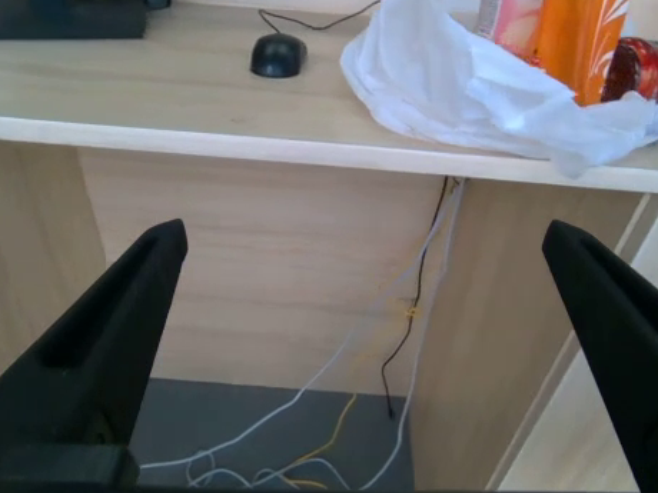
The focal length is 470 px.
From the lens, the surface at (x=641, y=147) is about 0.398 metres away.
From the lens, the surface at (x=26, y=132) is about 0.379 metres away.
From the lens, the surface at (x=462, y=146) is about 0.377 metres away.
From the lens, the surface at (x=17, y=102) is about 0.402 metres away.
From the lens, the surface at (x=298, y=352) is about 1.251 metres away.
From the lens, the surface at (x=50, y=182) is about 0.856 metres away.
